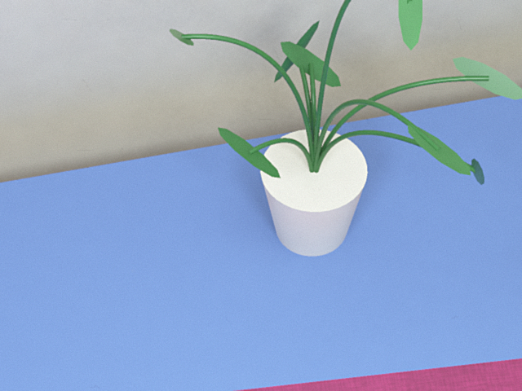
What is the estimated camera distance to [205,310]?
126.7cm

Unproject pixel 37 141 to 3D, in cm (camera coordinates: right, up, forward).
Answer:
(-20.1, 4.9, 141.5)

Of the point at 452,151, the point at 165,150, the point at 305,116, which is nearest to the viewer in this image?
the point at 452,151

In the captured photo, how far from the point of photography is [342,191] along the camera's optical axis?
1.245 metres

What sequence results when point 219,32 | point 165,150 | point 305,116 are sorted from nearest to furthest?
1. point 305,116
2. point 219,32
3. point 165,150

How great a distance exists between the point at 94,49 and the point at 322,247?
26.0cm

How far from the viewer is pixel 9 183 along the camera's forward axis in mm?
1349

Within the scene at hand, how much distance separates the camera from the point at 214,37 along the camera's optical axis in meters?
1.124

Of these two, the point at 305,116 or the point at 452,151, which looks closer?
the point at 452,151

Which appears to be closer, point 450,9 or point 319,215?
point 319,215

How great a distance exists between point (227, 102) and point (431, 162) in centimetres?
20.0

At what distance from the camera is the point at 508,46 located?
57.46 inches

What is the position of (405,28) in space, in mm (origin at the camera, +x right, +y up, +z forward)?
(90, 104, 984)

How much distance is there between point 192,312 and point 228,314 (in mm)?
30

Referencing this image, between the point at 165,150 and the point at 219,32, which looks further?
the point at 165,150

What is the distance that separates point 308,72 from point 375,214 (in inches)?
6.20

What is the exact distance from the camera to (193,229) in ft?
4.325

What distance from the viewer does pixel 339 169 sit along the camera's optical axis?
1259mm

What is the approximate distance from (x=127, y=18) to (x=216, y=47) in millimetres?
92

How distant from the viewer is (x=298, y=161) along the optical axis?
1264mm

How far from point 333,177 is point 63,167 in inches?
12.22

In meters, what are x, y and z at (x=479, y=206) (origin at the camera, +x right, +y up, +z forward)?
(0.185, -0.009, 1.333)

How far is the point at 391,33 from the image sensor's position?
1.410m
